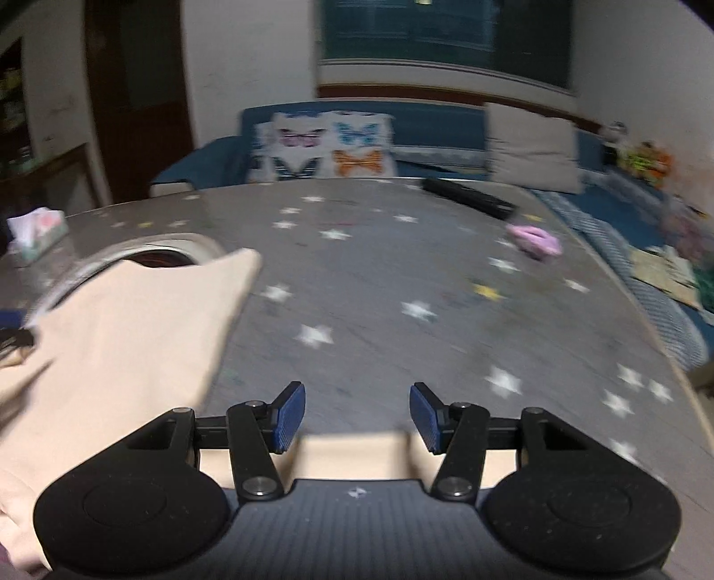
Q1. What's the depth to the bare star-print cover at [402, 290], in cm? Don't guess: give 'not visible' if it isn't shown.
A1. About 29.6 cm.

